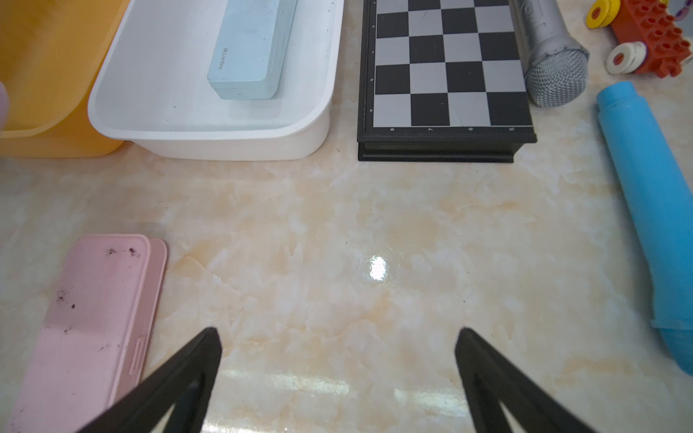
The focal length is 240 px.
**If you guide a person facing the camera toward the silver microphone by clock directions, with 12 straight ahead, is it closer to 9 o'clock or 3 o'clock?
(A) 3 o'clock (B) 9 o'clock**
(B) 9 o'clock

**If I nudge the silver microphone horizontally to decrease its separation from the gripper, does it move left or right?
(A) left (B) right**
(A) left

